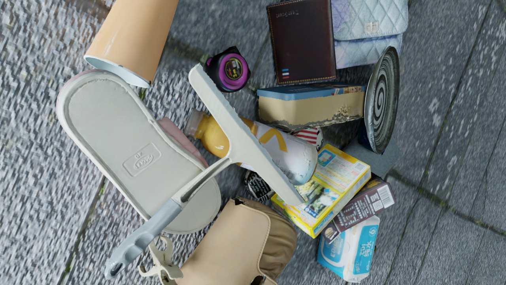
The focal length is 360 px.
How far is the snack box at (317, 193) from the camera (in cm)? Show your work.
Endpoints: (356, 158), (294, 223)
Actual span ≈ 14.0 cm
Span in pixels = √((356 - 294)² + (223 - 158)²) = 90 px
Distance = focal length × actual span / span in pixels = 360 × 14.0 / 90 = 56.0 cm
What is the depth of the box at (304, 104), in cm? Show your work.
Endpoints: (258, 110), (364, 101)
Actual span ≈ 16.7 cm
Span in pixels = √((364 - 258)² + (110 - 101)²) = 106 px
Distance = focal length × actual span / span in pixels = 360 × 16.7 / 106 = 56.7 cm
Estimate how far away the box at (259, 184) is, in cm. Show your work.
Endpoints: (250, 195), (319, 127)
Actual span ≈ 15.7 cm
Span in pixels = √((319 - 250)² + (195 - 127)²) = 97 px
Distance = focal length × actual span / span in pixels = 360 × 15.7 / 97 = 58.3 cm
